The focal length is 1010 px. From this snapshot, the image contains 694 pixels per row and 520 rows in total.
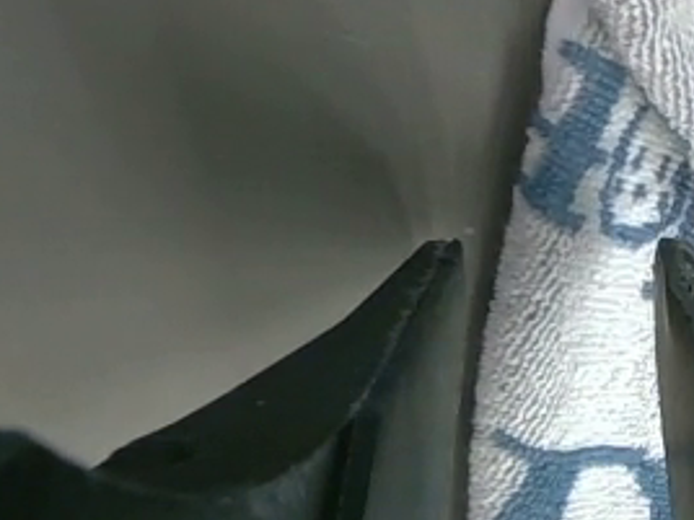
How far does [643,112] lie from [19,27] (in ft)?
0.274

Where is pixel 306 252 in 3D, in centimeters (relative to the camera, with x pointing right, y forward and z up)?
(-0.5, 14.8, 0.1)

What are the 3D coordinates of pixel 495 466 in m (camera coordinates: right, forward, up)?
(0.025, 0.173, -0.035)

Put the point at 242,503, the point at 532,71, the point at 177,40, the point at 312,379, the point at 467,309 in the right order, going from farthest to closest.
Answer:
the point at 467,309
the point at 532,71
the point at 177,40
the point at 312,379
the point at 242,503

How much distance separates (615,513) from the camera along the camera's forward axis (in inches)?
7.17

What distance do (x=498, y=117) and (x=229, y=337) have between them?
5.0 cm

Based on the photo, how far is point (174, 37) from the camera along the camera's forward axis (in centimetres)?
12.5

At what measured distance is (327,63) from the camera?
0.134 meters

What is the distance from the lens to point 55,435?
15.0 centimetres

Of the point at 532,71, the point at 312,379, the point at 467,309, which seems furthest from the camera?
the point at 467,309

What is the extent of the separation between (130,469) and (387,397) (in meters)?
0.024

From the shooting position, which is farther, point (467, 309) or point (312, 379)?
point (467, 309)

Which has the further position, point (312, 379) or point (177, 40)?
point (177, 40)

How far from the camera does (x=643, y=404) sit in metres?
0.174

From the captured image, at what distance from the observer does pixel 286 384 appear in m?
0.097

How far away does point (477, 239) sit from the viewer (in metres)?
0.159

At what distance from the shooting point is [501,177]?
15.4 cm

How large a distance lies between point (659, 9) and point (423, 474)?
66 millimetres

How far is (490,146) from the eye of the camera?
5.91 inches

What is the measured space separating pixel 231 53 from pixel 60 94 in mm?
20

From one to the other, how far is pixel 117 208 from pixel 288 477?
0.072 m

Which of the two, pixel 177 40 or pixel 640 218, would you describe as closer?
pixel 177 40

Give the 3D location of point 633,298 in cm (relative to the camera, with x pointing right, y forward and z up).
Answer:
(4.6, 16.2, -0.7)
